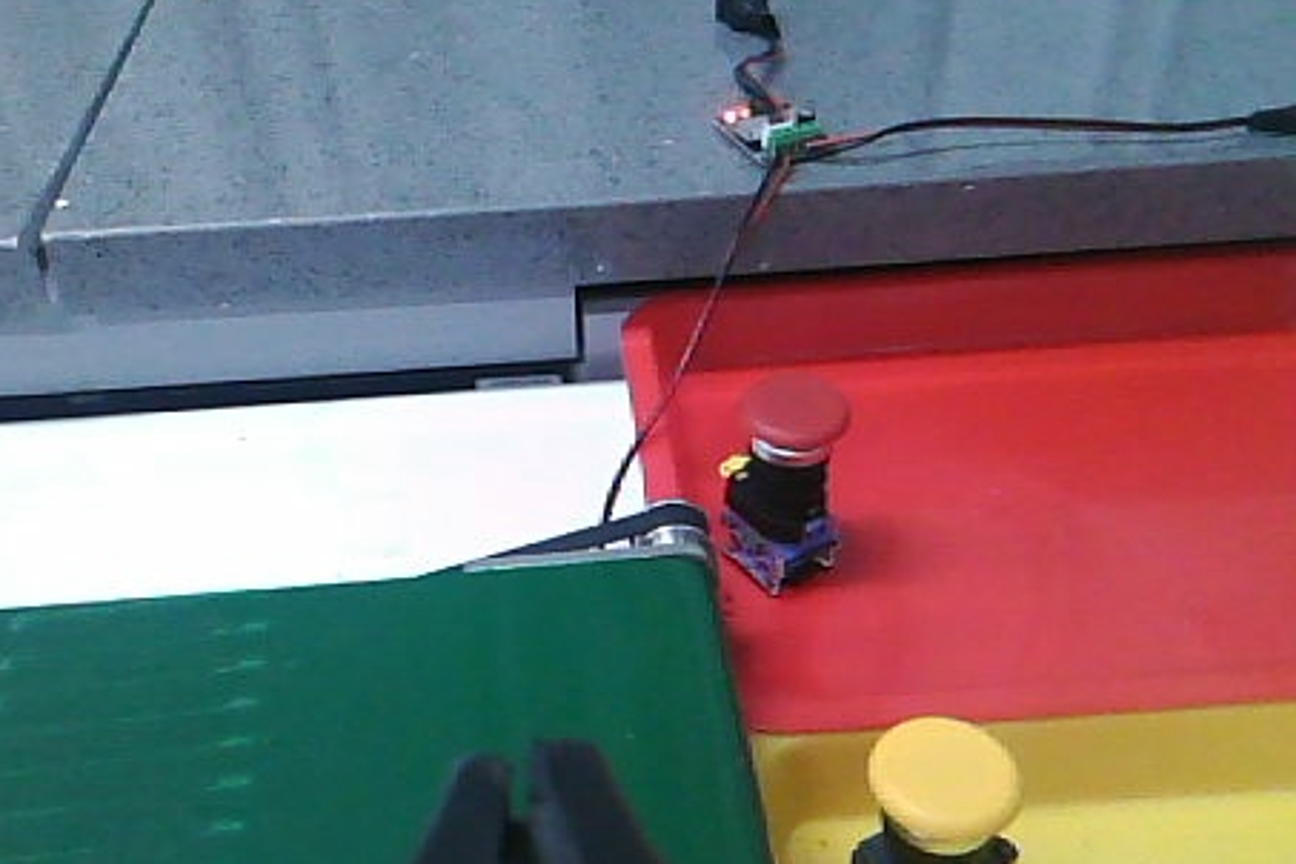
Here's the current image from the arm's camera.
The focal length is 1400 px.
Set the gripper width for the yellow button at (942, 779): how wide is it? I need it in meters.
0.036 meters
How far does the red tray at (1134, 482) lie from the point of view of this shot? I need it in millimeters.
549 millimeters
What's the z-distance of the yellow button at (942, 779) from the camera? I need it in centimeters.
35.6 centimeters
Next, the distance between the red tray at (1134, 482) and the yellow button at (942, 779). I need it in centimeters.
24.4 centimeters
